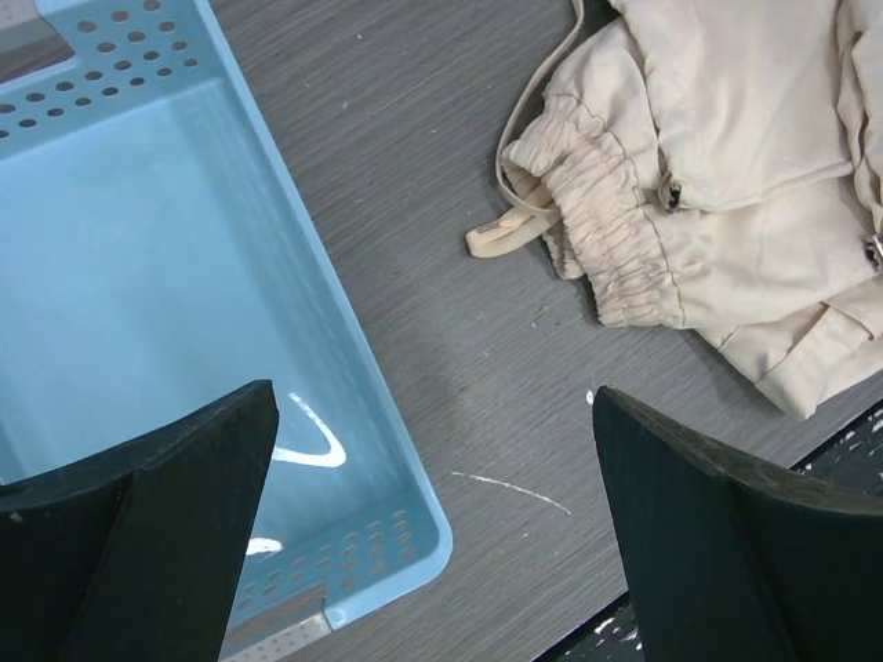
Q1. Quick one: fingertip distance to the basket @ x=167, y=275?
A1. 22.2 centimetres

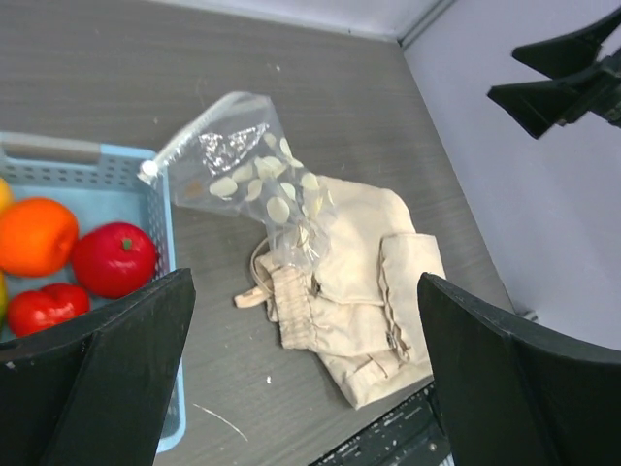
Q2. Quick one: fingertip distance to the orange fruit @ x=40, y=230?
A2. 31.3 centimetres

